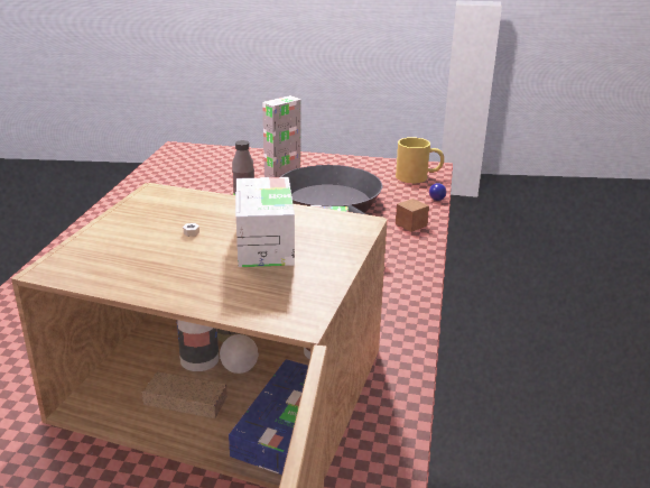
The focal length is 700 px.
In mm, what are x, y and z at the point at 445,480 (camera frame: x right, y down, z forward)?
(358, 705, 2130)

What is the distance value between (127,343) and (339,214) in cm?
39.7

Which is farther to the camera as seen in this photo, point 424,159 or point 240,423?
point 424,159

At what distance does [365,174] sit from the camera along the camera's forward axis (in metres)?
1.658

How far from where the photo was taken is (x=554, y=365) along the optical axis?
8.676ft

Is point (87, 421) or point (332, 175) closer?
point (87, 421)

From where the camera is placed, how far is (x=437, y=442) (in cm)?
227.0

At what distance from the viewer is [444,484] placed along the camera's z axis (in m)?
2.118

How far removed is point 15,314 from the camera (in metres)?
1.176

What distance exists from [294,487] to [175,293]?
0.326m

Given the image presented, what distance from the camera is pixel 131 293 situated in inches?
32.15

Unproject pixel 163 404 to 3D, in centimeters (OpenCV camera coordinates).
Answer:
(-22.4, 22.2, 96.3)

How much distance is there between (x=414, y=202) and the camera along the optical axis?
1.499 metres

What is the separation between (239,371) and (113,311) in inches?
8.69

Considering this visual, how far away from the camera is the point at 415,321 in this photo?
118.8cm

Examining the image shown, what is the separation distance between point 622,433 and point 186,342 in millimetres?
1814

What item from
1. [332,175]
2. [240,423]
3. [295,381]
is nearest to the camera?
[240,423]
